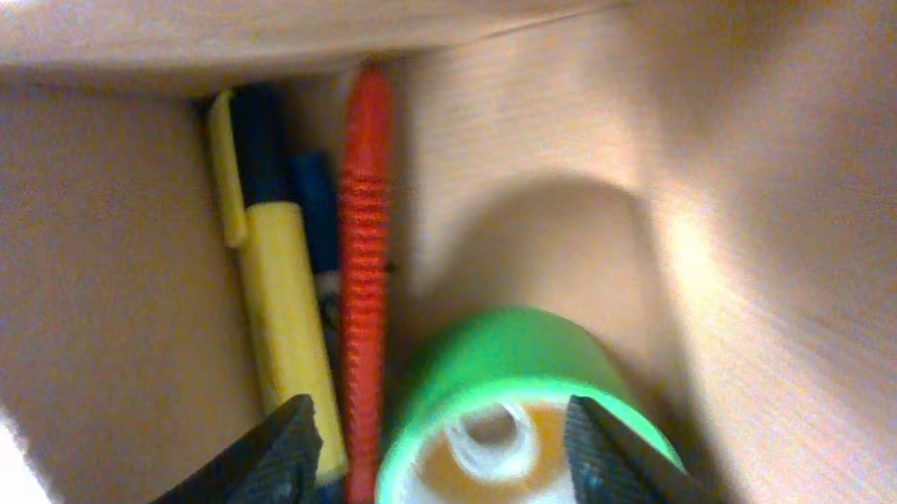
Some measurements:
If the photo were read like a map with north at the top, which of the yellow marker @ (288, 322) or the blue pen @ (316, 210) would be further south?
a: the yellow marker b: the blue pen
a
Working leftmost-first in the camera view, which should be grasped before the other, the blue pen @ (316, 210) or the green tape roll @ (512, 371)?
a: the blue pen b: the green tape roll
a
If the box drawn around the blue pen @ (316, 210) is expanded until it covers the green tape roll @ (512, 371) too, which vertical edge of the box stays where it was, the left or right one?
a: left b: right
a
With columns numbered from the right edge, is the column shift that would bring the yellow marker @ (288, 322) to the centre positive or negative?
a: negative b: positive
a
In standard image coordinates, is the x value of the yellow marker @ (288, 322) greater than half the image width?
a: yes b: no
b
